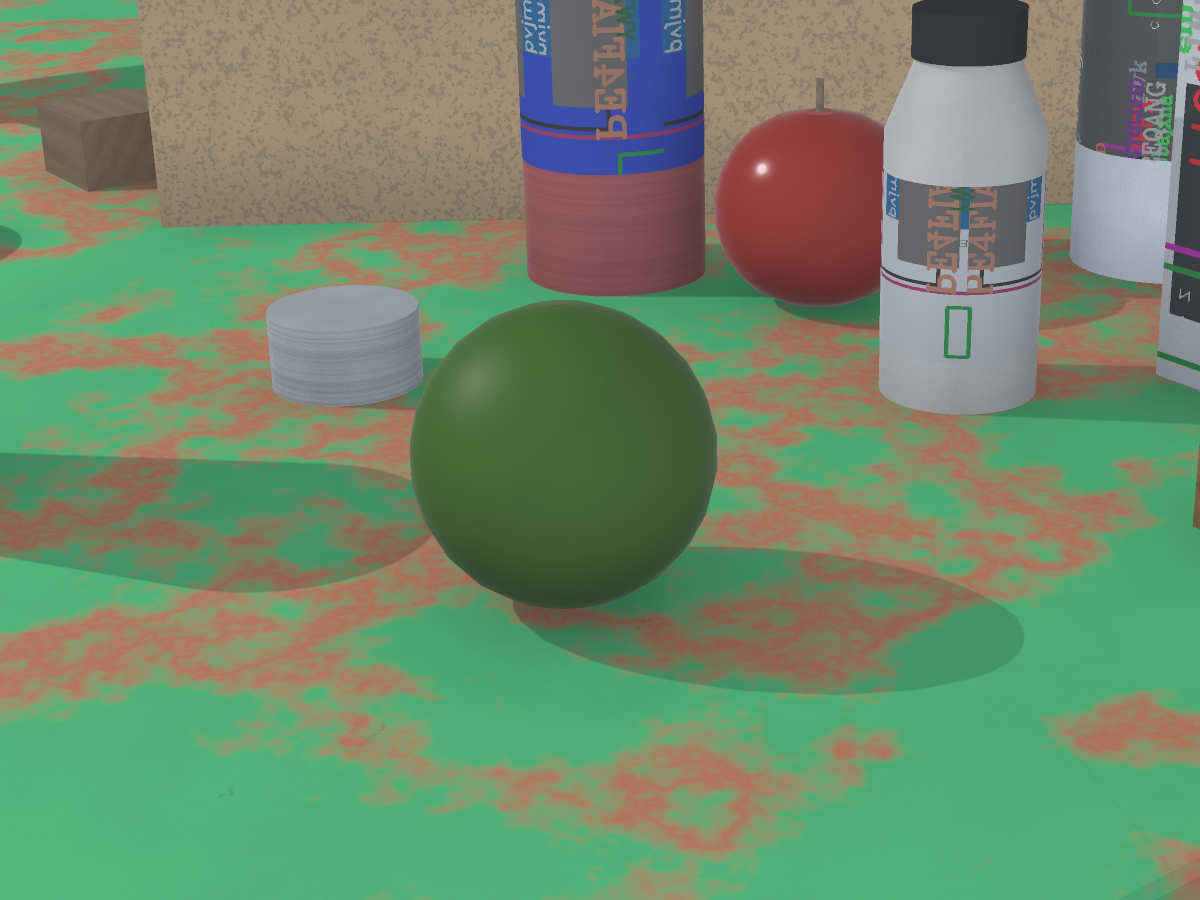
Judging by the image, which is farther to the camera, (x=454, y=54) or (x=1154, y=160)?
(x=454, y=54)

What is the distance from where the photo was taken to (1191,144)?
21.70 inches

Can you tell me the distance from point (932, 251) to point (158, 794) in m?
0.260

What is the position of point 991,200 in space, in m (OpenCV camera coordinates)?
(0.102, -0.065, 0.537)

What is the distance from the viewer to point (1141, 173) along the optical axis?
0.653 meters

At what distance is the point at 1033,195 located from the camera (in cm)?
54.3

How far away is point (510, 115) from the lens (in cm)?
74.7

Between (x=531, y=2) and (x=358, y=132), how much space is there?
12.6cm

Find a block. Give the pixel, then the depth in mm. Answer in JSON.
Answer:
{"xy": [98, 140], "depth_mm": 813}

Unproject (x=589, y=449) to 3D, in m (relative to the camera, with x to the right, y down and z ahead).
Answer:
(-0.002, 0.000, 0.416)

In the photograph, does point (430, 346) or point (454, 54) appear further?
point (454, 54)

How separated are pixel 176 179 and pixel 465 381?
1.192 ft

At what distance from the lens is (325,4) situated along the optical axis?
2.404 ft

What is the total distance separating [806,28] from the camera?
2.409ft

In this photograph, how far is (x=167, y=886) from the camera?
35.7 cm

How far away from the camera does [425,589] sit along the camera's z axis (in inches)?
18.33

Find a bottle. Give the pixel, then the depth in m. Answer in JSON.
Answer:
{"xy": [963, 214], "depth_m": 0.538}

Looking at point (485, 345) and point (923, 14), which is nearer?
point (485, 345)

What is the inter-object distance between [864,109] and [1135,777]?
0.407 metres
